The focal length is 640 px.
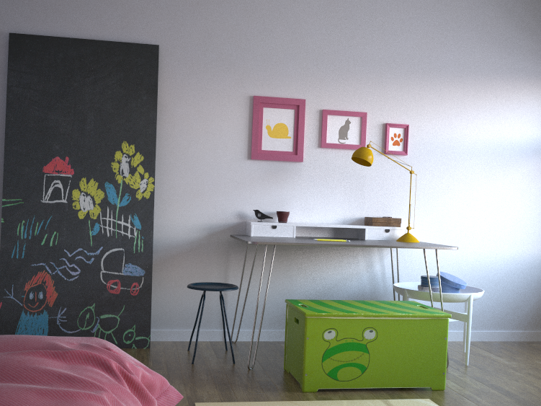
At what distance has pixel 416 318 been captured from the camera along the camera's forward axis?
11.1 ft

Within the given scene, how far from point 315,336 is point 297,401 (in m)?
0.35

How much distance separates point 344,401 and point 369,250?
66.5 inches

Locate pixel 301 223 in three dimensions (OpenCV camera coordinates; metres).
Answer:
(0.21, 0.14, 4.35)

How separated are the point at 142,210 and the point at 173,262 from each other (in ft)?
1.44

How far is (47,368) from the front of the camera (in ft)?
5.97

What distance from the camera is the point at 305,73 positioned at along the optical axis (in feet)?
15.0

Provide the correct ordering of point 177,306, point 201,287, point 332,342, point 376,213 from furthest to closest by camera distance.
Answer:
point 376,213
point 177,306
point 201,287
point 332,342

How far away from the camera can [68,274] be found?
4068mm

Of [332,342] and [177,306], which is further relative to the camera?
[177,306]

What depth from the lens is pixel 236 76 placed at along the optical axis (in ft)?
14.7

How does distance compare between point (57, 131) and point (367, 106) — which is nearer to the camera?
point (57, 131)

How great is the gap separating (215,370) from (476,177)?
2.49 metres

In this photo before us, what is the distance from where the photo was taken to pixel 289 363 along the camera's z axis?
142 inches

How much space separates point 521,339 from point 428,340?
6.11 feet

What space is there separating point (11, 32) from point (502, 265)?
3855mm

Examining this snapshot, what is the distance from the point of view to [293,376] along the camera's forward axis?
138 inches

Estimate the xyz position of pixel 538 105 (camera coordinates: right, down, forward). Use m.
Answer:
(2.03, -0.73, 4.92)

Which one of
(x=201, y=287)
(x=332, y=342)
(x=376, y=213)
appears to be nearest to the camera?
(x=332, y=342)

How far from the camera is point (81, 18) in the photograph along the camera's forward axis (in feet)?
14.0

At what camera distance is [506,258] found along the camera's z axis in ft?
16.0

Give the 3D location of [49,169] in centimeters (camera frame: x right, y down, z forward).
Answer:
(-143, -21, 411)
